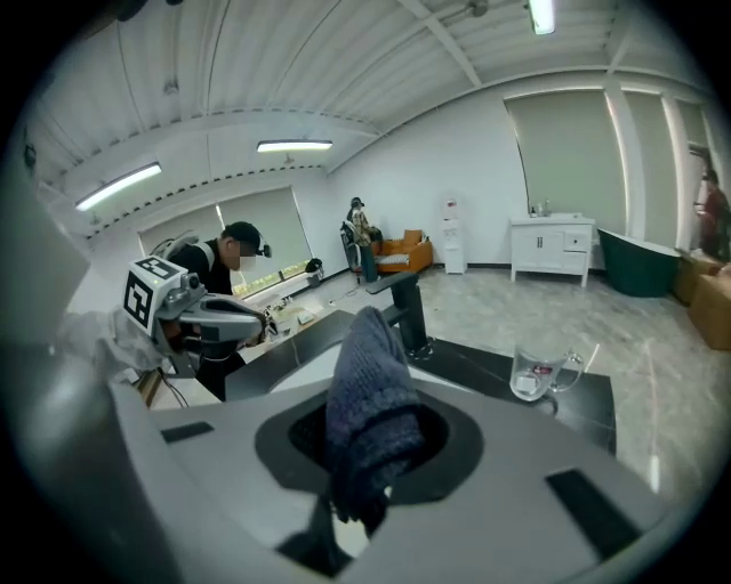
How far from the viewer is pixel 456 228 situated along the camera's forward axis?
88.70 inches

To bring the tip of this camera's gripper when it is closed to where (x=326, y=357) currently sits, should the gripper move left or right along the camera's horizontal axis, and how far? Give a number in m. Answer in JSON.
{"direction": "left", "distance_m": 0.115}

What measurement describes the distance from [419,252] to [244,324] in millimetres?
2775

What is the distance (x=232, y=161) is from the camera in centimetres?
190.5

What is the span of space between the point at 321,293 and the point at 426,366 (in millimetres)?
3188

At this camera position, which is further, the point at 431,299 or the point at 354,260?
the point at 354,260

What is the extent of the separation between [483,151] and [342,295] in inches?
122.01

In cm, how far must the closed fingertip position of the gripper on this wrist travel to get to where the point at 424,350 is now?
28.6

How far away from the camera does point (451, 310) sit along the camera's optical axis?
1.713 meters

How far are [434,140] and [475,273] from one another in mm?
2147

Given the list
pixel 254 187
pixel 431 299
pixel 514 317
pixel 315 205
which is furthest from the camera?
pixel 315 205

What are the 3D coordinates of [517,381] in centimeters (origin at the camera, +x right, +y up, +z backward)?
(23.6, -14.7, -20.8)

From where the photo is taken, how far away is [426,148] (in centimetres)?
219.4

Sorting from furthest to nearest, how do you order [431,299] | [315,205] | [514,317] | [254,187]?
[315,205]
[254,187]
[431,299]
[514,317]

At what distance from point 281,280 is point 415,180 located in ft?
11.011

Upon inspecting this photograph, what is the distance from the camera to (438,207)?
254.7 cm

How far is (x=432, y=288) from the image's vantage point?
2.321m

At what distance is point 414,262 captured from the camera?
2.655 meters

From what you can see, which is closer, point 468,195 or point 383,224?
point 468,195

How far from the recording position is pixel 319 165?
3453mm

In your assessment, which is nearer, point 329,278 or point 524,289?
point 524,289

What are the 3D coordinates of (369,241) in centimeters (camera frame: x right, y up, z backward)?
(-3.8, 84.5, -288.2)

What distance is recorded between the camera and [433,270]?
2.897 m

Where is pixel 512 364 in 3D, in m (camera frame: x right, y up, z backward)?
(0.259, -0.137, -0.250)

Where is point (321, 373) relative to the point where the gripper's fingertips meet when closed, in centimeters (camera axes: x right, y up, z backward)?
(-11.5, -15.0, -27.9)

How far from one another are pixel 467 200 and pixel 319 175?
3.358 metres

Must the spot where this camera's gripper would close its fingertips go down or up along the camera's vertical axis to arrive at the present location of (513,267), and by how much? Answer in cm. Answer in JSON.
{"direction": "up", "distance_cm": 34.0}
